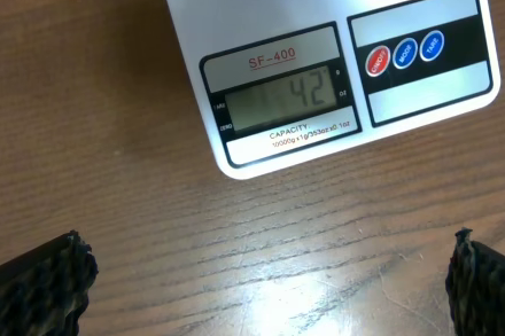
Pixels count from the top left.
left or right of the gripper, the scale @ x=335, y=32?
Right.

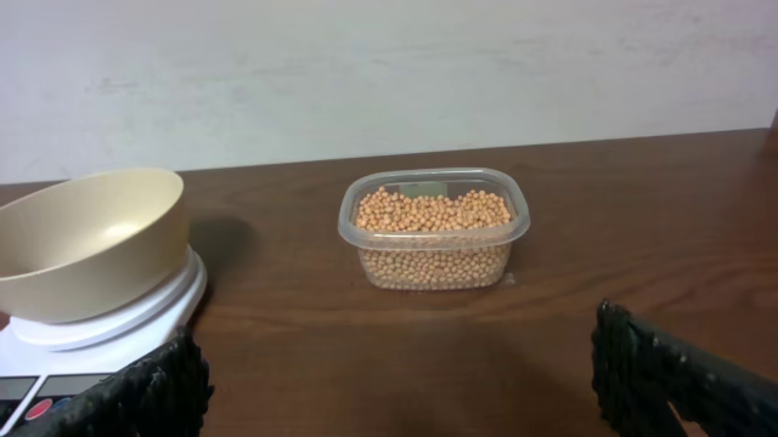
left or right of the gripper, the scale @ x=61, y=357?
Left.

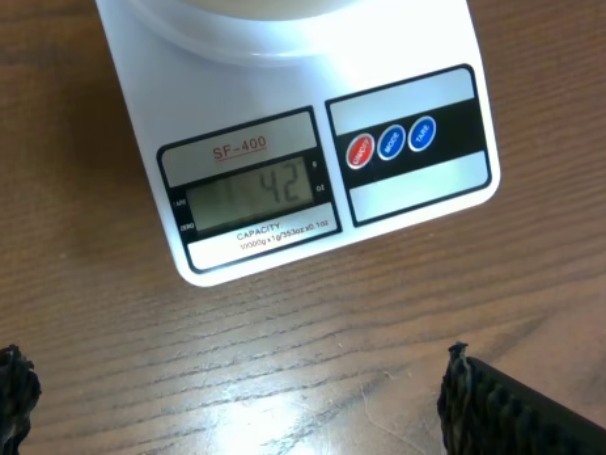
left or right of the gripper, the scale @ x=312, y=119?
Right.

